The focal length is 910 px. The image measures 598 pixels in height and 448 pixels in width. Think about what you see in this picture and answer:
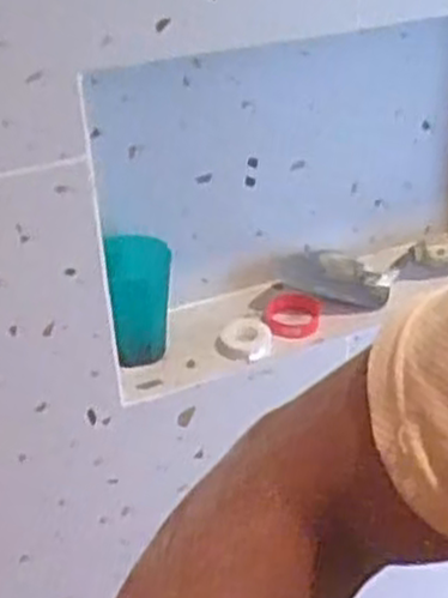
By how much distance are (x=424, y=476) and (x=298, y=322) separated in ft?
2.128

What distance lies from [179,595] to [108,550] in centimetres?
63.5

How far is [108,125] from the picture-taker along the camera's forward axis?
0.847 m

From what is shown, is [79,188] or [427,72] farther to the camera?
[427,72]

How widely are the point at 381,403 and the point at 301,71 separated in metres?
0.619

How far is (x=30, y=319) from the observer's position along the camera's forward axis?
77.6 cm

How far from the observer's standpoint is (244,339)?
0.915 metres

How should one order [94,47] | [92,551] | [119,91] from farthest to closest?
[92,551], [119,91], [94,47]

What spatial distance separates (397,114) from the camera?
96.7 centimetres

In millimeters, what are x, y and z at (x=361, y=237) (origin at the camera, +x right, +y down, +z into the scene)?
(156, -69, 1028)

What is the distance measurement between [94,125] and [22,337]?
0.676 ft

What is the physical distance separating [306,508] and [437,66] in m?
0.719

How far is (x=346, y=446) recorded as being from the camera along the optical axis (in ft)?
1.091

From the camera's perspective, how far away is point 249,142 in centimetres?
91.4

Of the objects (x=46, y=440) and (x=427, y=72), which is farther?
(x=427, y=72)

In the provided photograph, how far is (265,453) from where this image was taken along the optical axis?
1.148 feet

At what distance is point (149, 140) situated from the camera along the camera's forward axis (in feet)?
2.853

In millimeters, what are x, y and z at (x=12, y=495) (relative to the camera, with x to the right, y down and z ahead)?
(-195, 182, 855)

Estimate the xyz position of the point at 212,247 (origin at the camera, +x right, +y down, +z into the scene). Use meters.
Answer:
(-0.011, -0.054, 0.966)

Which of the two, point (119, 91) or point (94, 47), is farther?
point (119, 91)

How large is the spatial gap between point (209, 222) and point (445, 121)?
0.291 m

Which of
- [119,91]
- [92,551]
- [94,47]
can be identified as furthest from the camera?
[92,551]

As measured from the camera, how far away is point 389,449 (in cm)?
30.7
